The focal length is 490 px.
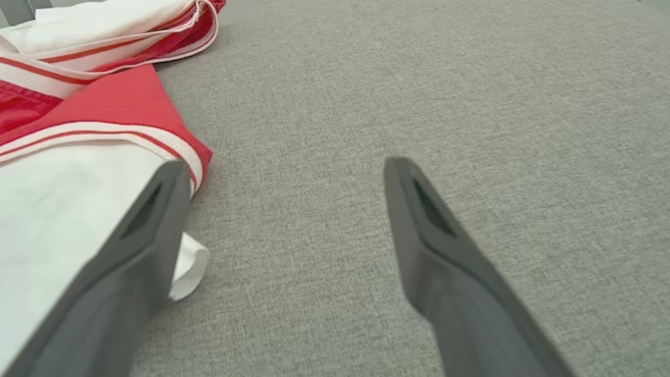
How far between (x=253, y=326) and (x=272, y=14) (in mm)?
300

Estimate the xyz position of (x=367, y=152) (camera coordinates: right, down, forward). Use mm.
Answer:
(17, -19, 260)

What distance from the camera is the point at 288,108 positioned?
0.292m

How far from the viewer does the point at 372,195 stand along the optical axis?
0.782 feet

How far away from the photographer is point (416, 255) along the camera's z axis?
88 millimetres

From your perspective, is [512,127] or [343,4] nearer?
[512,127]

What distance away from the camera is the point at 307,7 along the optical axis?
0.422m

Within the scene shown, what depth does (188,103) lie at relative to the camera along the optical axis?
0.301 meters

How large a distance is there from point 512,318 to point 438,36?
0.314 m

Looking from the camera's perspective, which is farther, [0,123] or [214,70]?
[214,70]

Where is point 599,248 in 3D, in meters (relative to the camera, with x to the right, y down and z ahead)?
(0.108, 0.024, 0.219)

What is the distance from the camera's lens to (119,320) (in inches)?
2.78

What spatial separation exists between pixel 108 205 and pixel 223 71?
0.563ft

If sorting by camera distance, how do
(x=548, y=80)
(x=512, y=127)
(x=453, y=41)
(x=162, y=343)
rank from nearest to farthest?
(x=162, y=343), (x=512, y=127), (x=548, y=80), (x=453, y=41)

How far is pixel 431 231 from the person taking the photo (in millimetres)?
87

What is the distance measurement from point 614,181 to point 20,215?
265mm

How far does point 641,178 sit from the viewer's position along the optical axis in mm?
247

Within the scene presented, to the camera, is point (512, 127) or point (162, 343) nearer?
point (162, 343)

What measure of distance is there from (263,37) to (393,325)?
256 mm

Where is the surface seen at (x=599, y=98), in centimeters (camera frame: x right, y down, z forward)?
(15.0, -5.2, 29.3)

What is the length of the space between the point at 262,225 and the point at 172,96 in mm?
135

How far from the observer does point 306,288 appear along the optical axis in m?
0.203

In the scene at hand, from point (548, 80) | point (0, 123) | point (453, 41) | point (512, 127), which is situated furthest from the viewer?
point (453, 41)
